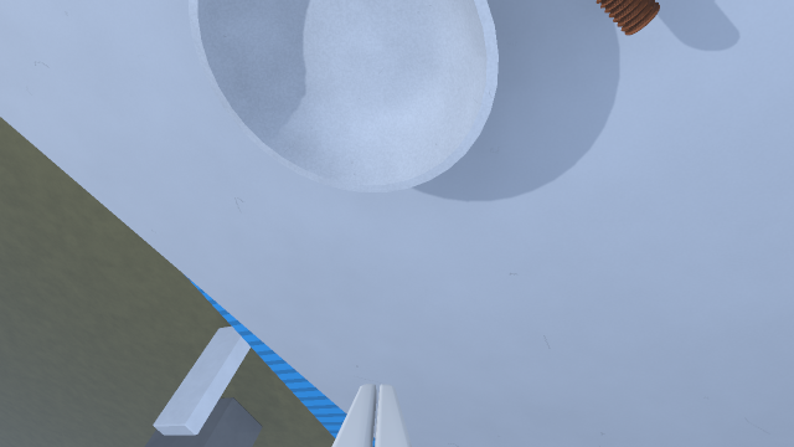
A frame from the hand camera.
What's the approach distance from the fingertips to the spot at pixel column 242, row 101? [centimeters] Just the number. 8.6
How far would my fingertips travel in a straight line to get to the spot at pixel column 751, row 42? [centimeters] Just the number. 12.9
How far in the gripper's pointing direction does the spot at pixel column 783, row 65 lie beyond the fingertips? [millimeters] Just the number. 62
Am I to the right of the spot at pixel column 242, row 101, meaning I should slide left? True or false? true
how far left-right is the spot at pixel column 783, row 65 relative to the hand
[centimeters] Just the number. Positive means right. +10.2
